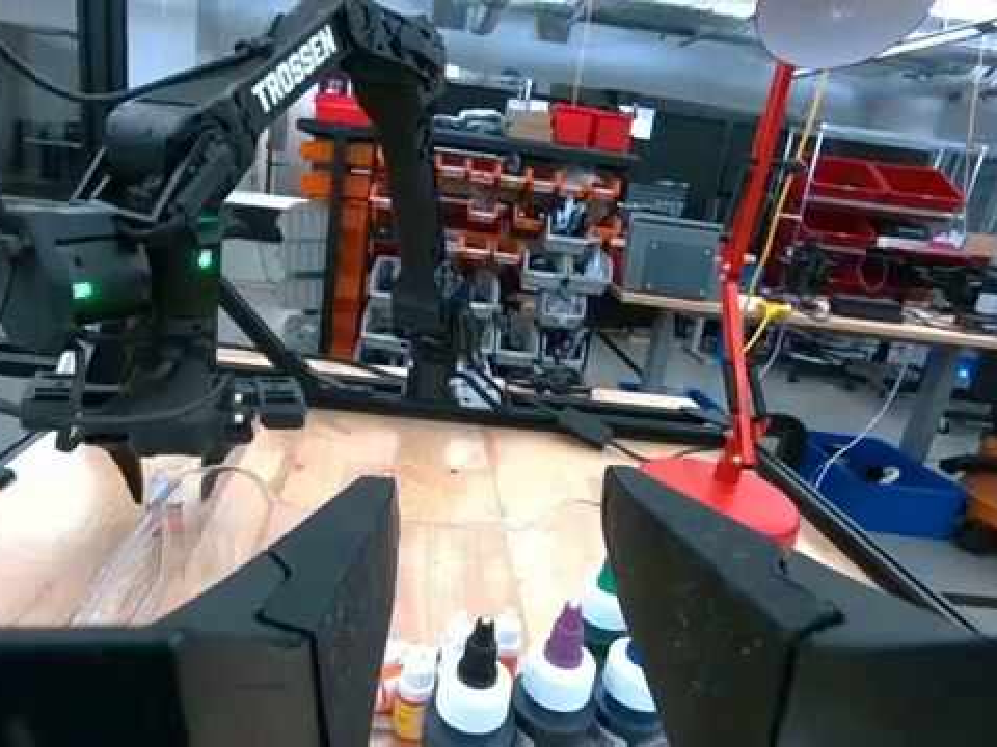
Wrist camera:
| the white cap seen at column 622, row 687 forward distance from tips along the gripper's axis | 112 mm |
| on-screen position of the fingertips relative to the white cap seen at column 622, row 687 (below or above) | Above |
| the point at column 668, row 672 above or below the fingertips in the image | Below |
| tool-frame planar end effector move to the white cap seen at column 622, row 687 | Right 63 mm, down 156 mm |
